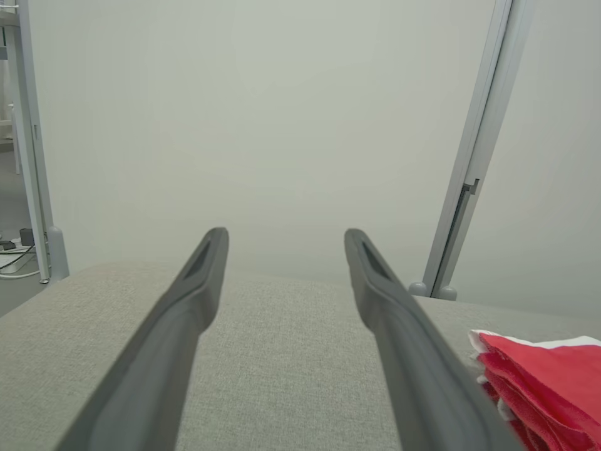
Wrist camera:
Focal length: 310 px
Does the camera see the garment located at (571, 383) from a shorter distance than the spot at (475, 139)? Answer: Yes.
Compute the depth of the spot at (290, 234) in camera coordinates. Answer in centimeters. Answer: 74.9
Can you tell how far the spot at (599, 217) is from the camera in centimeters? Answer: 65.2
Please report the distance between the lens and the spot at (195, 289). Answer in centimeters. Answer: 7.7
